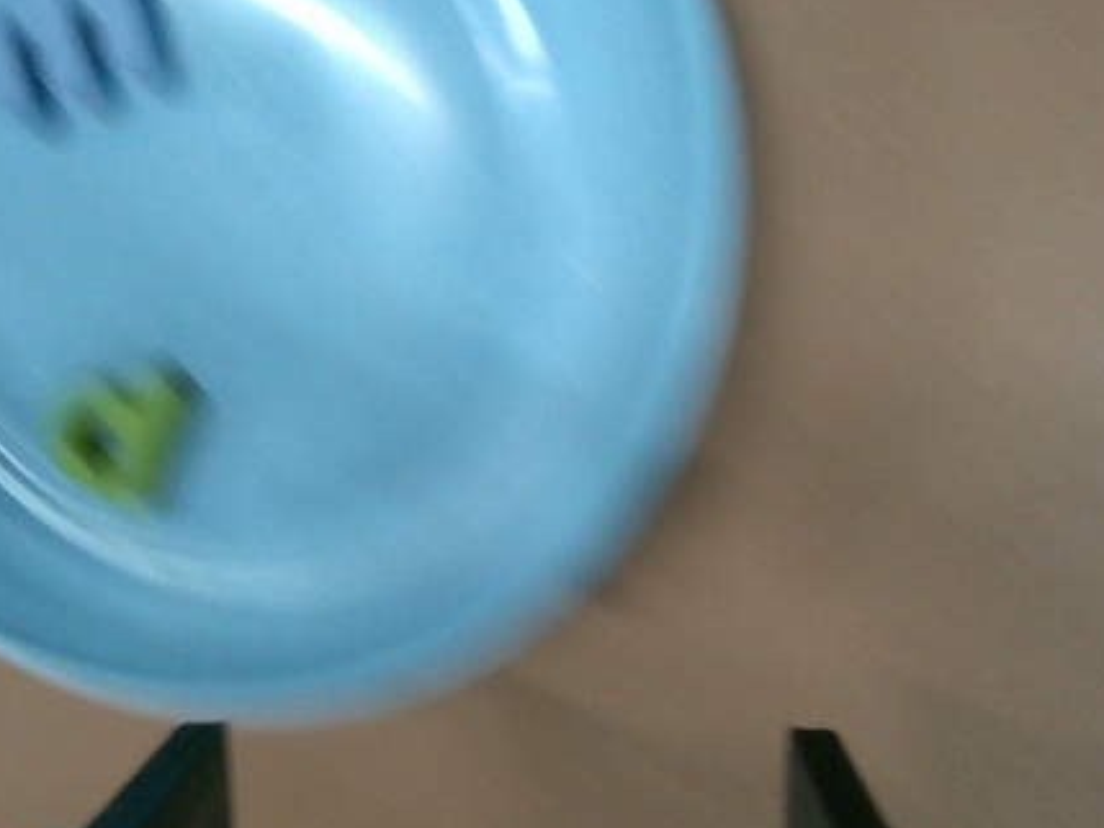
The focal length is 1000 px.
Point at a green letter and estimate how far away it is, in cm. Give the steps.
Position in the image: (127, 430)
Opposite edges: (97, 491), (145, 366)
Size in the image = √((145 − 97)² + (491 − 366)²) = 134 px
Actual size ≈ 2.7 cm
Distance = focal length × actual size / size in the image = 1000 × 2.7 / 134 = 20.1 cm
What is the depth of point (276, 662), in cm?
19.8
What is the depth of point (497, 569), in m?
0.19
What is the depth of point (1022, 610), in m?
0.19
